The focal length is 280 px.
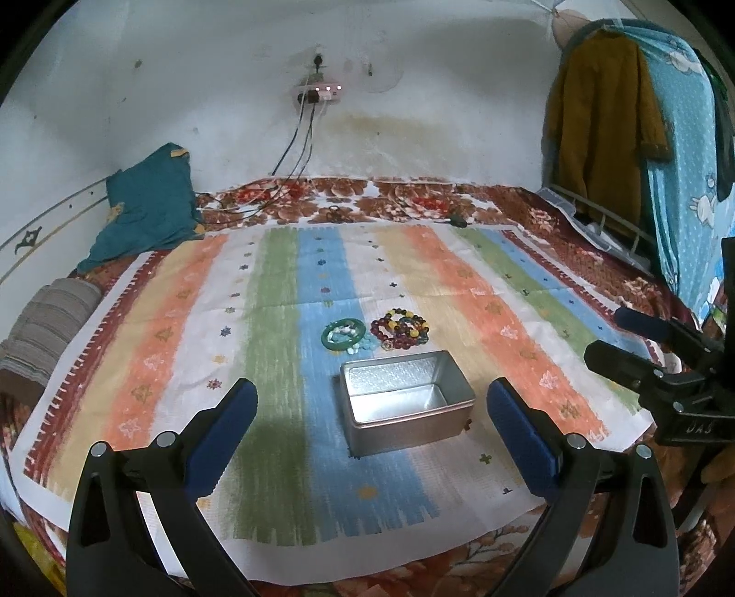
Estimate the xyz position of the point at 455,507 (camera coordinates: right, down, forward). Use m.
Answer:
(0.086, 0.211, 0.226)

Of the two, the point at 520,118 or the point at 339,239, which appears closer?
the point at 339,239

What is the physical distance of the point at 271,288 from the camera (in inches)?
21.76

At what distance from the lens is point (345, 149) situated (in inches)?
39.85

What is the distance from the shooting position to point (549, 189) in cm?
117.1

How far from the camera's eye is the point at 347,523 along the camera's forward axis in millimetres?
212

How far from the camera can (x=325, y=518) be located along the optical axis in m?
0.22

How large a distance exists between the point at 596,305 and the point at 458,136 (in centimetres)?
89.9

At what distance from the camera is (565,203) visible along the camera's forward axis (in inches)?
42.05

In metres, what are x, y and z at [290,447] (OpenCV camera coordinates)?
(-0.095, 0.167, 0.287)

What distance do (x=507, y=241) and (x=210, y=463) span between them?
1006 millimetres

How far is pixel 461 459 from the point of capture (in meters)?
0.28

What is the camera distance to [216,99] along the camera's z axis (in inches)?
30.06

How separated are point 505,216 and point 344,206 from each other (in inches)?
25.65

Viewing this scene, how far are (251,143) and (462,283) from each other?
0.94 m

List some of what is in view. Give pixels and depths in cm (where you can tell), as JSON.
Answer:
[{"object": "grey rolled cushion", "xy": [46, 331]}, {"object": "green bangle", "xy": [343, 334]}, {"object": "teal garment", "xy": [147, 202], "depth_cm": 71.0}, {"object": "empty silver tin box", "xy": [404, 404], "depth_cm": 35.2}, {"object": "brown floral blanket", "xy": [414, 202], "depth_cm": 101.3}, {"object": "striped cloth", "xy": [460, 285], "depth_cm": 61.5}]

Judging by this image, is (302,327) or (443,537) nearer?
(443,537)

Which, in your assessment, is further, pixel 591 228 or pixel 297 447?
pixel 591 228
